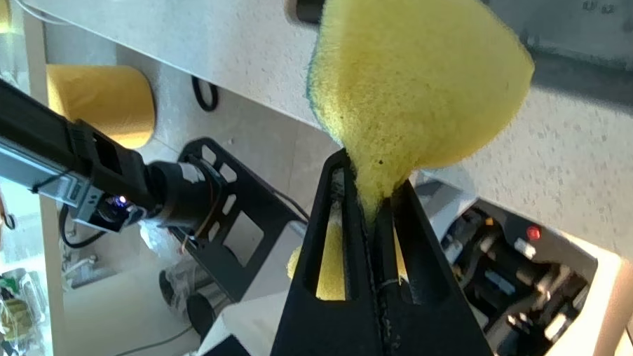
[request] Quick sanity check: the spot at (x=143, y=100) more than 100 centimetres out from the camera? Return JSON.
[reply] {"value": true}
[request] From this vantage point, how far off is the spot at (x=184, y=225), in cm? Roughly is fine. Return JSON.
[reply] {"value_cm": 61}
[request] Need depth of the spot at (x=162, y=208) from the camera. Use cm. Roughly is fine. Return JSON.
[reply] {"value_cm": 56}
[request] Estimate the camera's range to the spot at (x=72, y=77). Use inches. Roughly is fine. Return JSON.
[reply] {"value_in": 77}
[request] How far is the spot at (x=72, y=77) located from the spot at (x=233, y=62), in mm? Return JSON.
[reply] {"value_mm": 1729}
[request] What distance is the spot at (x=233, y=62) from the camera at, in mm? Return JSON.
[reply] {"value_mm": 557}
